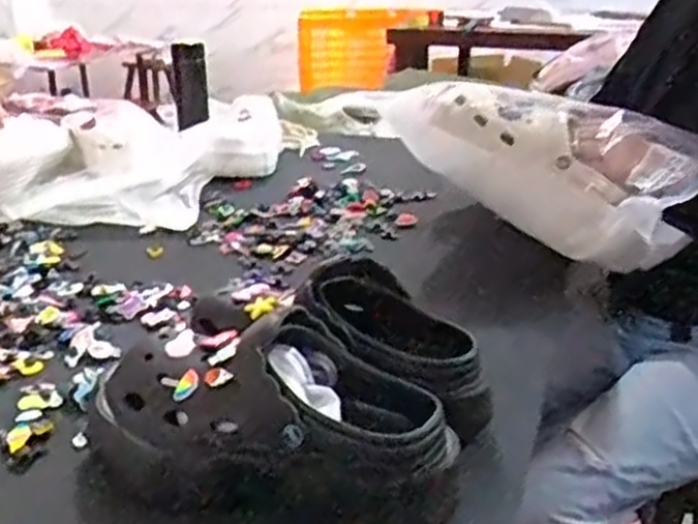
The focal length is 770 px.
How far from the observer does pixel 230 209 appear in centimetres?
109.2

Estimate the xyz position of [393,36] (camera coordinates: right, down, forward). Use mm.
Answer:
(156, -792, 2703)

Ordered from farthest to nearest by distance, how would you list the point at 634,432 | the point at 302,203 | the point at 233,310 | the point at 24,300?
1. the point at 302,203
2. the point at 634,432
3. the point at 24,300
4. the point at 233,310

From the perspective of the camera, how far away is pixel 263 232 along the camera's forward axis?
1005 millimetres

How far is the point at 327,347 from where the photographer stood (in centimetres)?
54.2

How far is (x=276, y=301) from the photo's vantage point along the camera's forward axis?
0.631m

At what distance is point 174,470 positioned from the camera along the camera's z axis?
0.516 meters

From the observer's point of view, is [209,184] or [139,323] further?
[209,184]

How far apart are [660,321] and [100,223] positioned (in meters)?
0.777

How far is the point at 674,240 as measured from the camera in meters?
0.939

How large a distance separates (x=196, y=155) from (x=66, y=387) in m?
0.632

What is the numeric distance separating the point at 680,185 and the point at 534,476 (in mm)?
384

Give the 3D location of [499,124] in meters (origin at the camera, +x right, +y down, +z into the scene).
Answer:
(0.167, -0.152, 0.855)

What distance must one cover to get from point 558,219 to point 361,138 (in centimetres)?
72.0

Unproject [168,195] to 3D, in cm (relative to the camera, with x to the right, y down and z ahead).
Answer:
(-26.2, -9.7, 110.3)

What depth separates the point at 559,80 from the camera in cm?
195.5

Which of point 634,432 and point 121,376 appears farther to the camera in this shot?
point 634,432

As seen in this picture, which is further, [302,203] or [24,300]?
[302,203]

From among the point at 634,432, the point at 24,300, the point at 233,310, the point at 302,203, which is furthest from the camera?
the point at 302,203

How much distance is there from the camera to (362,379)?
0.543 meters

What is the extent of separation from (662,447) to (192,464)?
26.81 inches

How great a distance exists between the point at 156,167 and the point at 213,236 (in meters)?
0.229

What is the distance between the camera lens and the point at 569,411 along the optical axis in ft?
3.286
